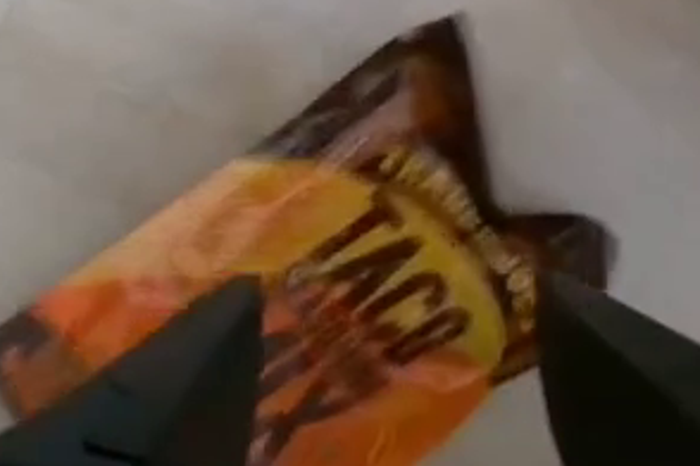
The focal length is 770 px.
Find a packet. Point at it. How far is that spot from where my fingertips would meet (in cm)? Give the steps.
Where the fingertips would meet: pixel (401, 301), depth: about 10.9 cm
Packet: pixel (351, 212), depth: about 14.4 cm
Forward = object depth - fingertip depth = 14.4 - 10.9 = 3.5 cm
Right of the fingertips: about -0.6 cm
Down from the fingertips: about -1.1 cm
Distance = sqrt(forward^2 + right^2 + down^2) = sqrt(3.5^2 + (-0.6)^2 + (-1.1)^2) = 3.7 cm
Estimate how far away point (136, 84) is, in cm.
15.5
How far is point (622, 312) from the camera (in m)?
0.090
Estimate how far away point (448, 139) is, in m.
0.143
